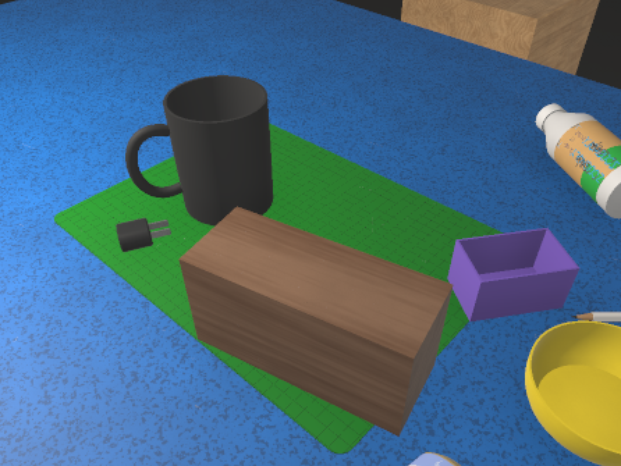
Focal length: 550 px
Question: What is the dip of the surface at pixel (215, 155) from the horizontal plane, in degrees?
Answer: 90

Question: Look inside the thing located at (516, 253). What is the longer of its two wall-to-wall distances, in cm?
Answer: 7.3

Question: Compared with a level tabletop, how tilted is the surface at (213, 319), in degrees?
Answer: 90

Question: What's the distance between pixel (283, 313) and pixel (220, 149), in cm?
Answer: 17.9

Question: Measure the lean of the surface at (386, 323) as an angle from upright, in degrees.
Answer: 90

